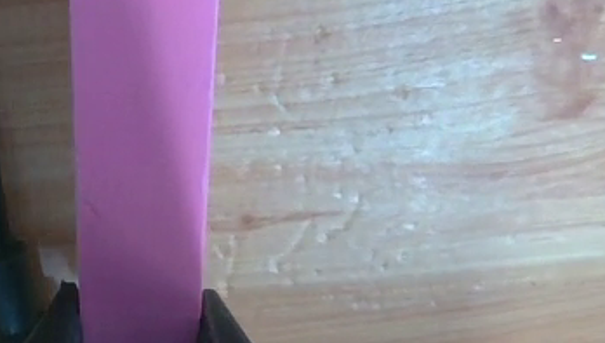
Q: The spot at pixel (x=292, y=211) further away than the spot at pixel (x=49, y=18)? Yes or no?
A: Yes
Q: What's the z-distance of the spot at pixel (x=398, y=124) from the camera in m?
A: 0.150
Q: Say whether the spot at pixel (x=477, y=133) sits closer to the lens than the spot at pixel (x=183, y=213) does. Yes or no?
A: No
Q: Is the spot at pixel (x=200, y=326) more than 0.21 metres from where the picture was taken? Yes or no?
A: No
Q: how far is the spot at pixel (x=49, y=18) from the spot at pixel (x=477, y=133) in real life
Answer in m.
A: 0.084
